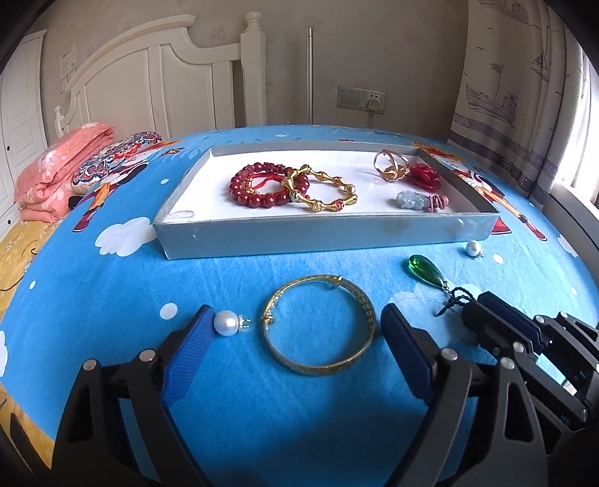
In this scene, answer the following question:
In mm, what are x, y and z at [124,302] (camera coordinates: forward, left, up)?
(123, 120, -38)

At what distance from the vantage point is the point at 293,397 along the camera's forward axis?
0.292 feet

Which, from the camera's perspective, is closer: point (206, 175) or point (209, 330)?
point (209, 330)

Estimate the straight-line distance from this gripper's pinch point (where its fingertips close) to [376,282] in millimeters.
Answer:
52

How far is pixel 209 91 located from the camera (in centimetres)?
68.1

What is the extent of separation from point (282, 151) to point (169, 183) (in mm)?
153

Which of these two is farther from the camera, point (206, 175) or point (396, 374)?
point (206, 175)

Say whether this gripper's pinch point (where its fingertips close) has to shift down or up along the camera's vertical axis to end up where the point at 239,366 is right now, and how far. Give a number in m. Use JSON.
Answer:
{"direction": "down", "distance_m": 0.024}

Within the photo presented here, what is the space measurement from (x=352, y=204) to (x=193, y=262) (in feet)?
0.47

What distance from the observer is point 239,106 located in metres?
0.73

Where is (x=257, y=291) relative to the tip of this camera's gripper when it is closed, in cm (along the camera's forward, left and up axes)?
(0.6, 2.5, 0.8)

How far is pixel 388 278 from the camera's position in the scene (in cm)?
14.4

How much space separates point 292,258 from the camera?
157mm

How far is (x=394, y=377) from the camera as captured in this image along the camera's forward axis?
0.09 meters

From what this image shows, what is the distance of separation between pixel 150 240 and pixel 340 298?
0.533 ft

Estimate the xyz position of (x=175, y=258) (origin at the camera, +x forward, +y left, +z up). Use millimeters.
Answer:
(154, 91, -9)

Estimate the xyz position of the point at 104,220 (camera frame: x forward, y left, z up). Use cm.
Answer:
(20.2, 23.1, 3.2)

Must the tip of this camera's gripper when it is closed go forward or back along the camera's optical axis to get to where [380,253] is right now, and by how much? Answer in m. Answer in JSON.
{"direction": "forward", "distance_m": 0.032}

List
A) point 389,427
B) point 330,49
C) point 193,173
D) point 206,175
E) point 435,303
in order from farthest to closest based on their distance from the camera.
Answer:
point 330,49 > point 206,175 > point 193,173 > point 435,303 > point 389,427

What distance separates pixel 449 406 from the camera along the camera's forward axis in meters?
0.04

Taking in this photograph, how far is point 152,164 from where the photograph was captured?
1.055ft

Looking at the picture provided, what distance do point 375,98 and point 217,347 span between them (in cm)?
87.8

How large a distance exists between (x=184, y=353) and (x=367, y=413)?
8.3cm

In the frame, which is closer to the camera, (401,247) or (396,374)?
(396,374)

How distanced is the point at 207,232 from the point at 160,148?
1.217 feet

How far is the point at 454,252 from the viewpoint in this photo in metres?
0.16

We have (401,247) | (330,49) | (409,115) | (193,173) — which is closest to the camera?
(401,247)
